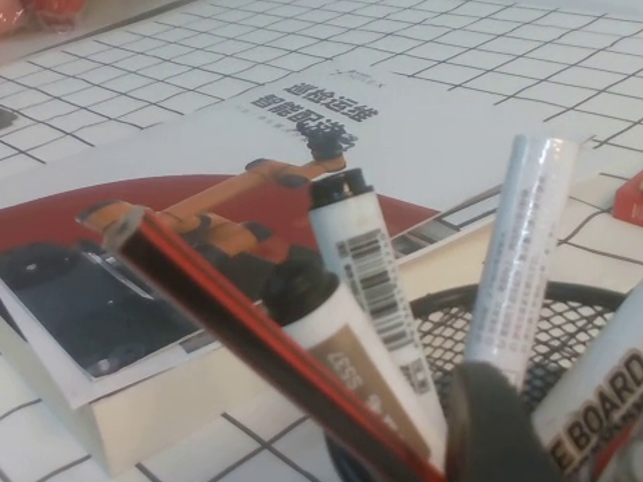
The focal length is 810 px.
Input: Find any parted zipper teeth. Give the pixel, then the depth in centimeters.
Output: I don't see any parted zipper teeth in this image.
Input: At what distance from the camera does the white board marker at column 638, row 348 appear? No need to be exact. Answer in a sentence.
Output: The distance from the camera to the white board marker at column 638, row 348 comes out to 18 cm.
